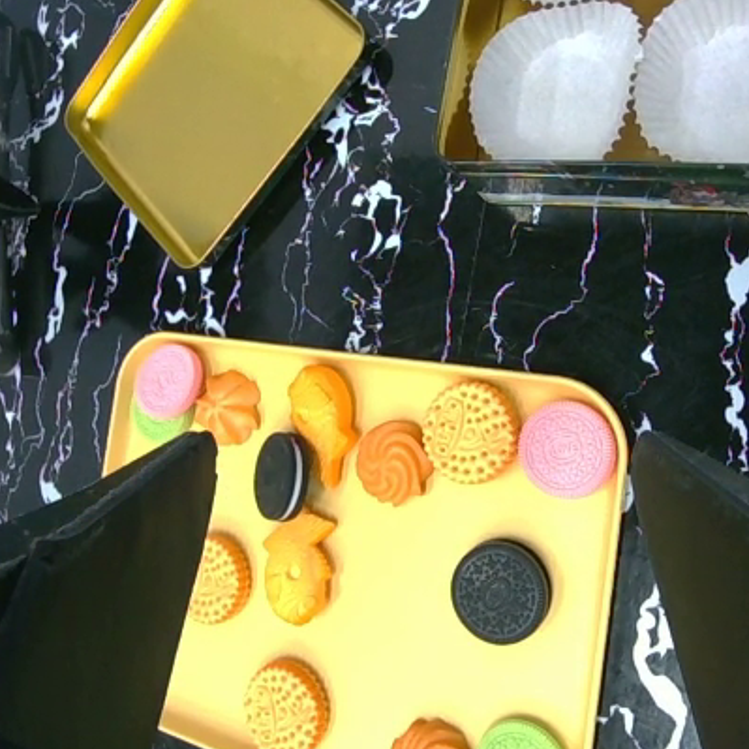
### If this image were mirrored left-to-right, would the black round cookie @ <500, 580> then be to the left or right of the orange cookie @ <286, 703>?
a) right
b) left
b

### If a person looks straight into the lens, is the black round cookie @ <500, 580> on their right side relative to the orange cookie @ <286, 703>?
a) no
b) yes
a

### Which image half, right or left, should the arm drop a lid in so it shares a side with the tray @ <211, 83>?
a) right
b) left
b

